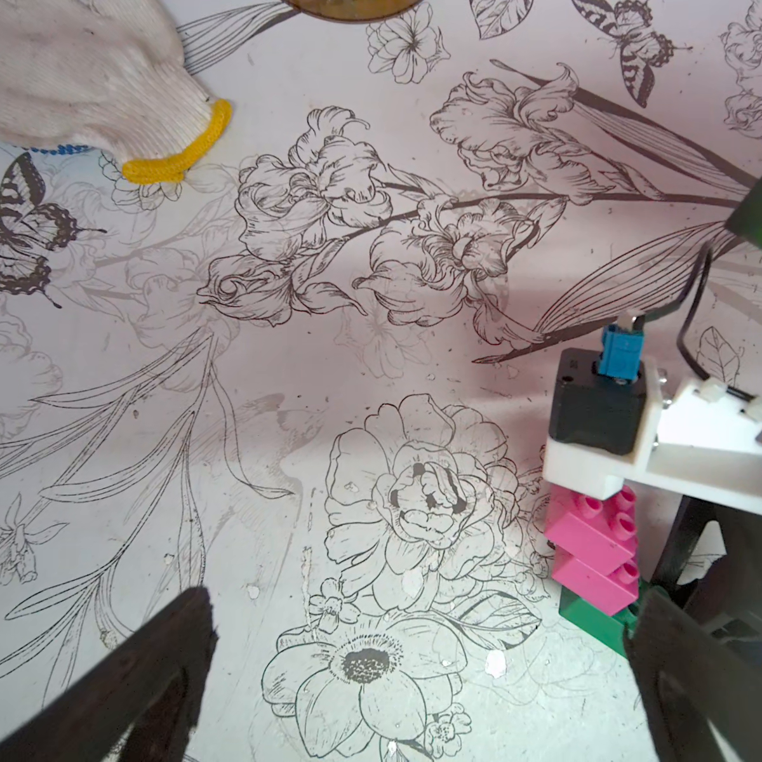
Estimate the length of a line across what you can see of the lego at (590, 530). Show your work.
Actual span: about 3.6 cm
Edges: (545, 528), (635, 532)
Span in the image = sqrt((635 - 545)^2 + (532 - 528)^2) = 90 px
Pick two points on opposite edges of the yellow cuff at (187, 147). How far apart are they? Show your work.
Actual span: about 6.5 cm
Edges: (135, 183), (230, 119)
Span in the image = sqrt((230 - 135)^2 + (183 - 119)^2) = 115 px
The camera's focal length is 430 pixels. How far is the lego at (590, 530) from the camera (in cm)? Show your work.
Depth = focal length * actual span / span in the image = 430 * 3.6 / 90 = 17.2 cm
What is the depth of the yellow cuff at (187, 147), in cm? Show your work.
Depth = focal length * actual span / span in the image = 430 * 6.5 / 115 = 24.3 cm
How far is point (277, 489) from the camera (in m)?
0.224
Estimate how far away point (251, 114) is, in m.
0.263
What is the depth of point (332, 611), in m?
0.216
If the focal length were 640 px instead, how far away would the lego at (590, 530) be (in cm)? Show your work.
Depth = focal length * actual span / span in the image = 640 * 3.6 / 90 = 25.6 cm
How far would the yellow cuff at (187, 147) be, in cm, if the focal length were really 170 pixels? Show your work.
Depth = focal length * actual span / span in the image = 170 * 6.5 / 115 = 9.6 cm
